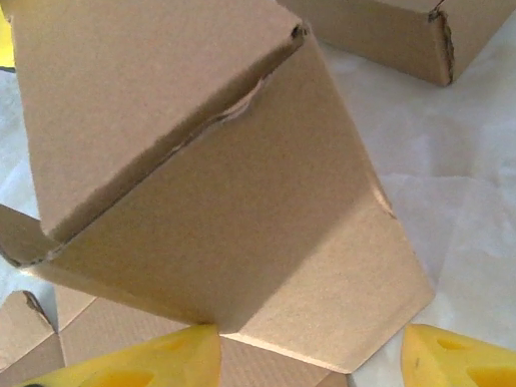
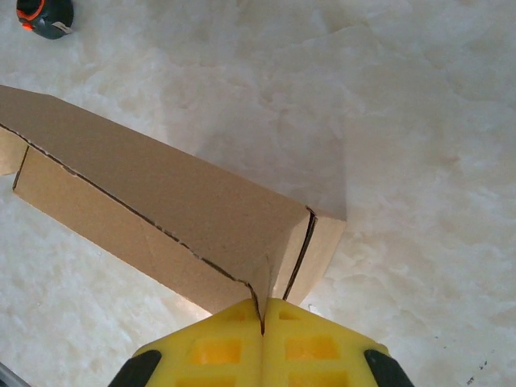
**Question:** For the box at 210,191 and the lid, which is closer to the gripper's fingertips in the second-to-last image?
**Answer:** box

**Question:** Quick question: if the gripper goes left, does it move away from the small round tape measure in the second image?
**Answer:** No.

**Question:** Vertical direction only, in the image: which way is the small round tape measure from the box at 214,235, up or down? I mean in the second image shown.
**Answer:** up

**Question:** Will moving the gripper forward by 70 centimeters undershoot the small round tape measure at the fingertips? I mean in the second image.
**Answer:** No.

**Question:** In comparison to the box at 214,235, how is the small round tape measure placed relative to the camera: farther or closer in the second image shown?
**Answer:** farther

